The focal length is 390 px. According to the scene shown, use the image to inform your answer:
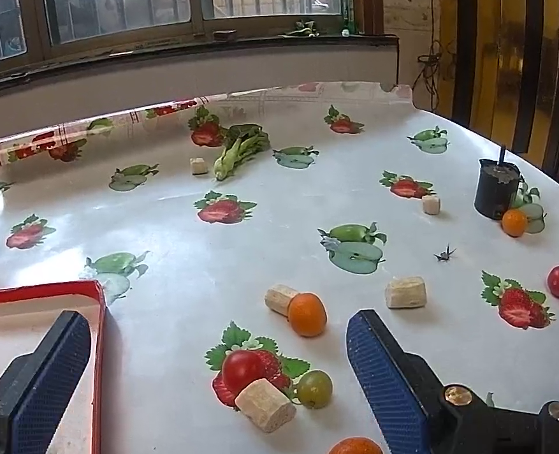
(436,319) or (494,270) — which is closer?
(436,319)

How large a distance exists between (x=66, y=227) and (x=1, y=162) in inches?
8.22

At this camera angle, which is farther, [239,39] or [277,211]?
[239,39]

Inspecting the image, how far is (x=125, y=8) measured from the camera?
51.63 inches

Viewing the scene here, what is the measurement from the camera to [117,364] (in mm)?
290

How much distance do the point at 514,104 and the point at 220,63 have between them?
1.160 metres

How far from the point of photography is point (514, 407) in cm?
24.5

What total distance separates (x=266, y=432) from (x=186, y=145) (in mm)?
548

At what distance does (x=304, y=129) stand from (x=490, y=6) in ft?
3.556

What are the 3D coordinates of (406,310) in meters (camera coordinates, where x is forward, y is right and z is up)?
(0.344, 0.118, -0.077)

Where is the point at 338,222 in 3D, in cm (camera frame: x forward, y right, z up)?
(47.3, 7.1, 0.5)

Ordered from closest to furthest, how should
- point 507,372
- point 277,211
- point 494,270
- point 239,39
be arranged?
point 507,372, point 494,270, point 277,211, point 239,39

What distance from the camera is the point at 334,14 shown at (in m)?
1.417

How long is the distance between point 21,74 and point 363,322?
4.988 ft

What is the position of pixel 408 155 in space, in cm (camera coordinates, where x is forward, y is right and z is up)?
(64.5, 22.5, 12.0)

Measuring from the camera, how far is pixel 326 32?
1.418 metres

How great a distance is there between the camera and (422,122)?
754 millimetres

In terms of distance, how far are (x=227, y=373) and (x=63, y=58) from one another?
1.452 m

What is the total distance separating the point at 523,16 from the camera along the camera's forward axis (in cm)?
111.5

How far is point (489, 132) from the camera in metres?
1.366

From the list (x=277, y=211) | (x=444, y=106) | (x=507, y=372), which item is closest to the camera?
(x=507, y=372)

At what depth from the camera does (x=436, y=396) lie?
79 mm

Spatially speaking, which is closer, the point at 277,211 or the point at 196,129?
the point at 277,211
